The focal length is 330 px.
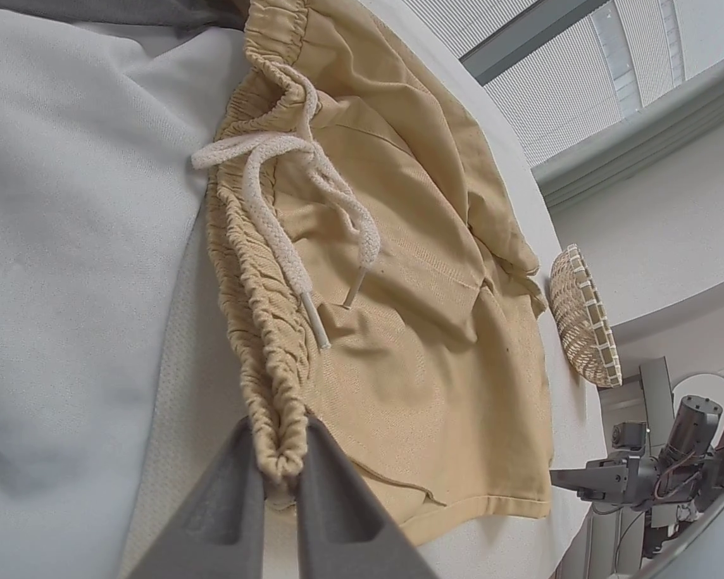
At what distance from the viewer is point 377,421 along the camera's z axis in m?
0.144

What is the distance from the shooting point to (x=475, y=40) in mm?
1166

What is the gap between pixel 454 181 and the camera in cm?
22.8

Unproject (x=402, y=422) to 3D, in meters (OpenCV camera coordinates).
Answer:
(0.022, 0.065, 0.161)

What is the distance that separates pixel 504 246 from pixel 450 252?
11.3 cm

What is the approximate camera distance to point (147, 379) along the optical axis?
8.5cm

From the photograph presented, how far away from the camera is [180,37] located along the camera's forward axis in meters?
0.100

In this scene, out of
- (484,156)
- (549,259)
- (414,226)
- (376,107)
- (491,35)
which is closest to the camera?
(376,107)

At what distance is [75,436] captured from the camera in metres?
0.062

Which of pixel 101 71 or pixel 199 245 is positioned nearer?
pixel 101 71

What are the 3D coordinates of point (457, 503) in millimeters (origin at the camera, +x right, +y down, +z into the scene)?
(63, 129, 186)

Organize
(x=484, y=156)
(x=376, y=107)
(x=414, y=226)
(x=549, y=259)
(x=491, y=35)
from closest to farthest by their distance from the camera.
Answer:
1. (x=376, y=107)
2. (x=414, y=226)
3. (x=484, y=156)
4. (x=549, y=259)
5. (x=491, y=35)

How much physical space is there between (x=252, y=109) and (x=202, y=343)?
0.328 ft

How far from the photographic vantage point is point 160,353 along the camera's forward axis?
0.298ft

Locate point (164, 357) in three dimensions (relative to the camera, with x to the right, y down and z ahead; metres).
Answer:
(-0.064, 0.024, 0.095)

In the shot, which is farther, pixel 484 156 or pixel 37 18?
pixel 484 156

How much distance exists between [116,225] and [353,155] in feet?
0.438

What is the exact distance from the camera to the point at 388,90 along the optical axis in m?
0.167

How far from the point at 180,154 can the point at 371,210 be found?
0.110 m

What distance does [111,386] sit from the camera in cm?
7.4

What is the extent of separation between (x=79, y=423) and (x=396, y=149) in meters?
0.199

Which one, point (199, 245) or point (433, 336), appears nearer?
point (199, 245)

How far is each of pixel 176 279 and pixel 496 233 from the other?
0.273 m
